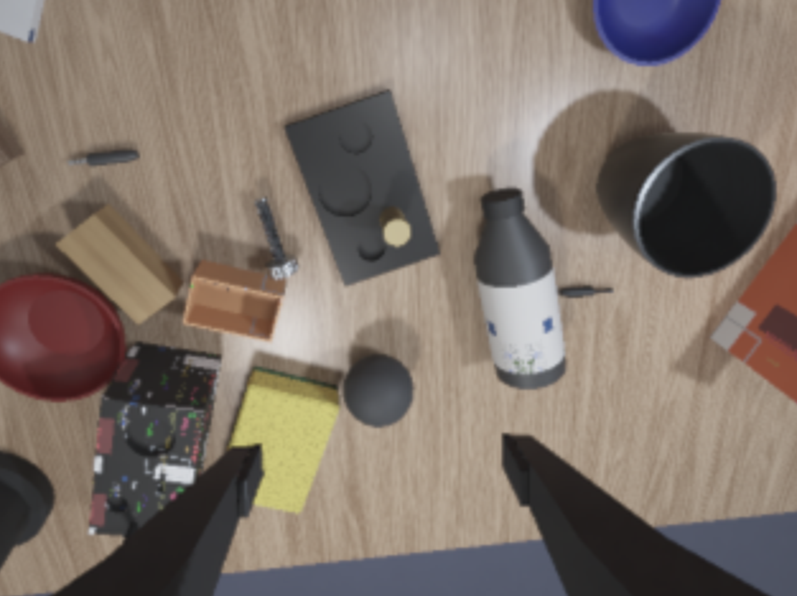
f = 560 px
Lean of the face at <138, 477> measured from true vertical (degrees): 90
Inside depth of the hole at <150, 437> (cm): 0.7
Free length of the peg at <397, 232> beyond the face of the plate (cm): 3.4
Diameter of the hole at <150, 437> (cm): 3.3
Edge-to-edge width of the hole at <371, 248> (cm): 2.1
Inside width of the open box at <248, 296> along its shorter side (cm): 3.5
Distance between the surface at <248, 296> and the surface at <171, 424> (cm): 10.6
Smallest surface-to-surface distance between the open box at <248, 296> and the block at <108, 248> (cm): 0.9
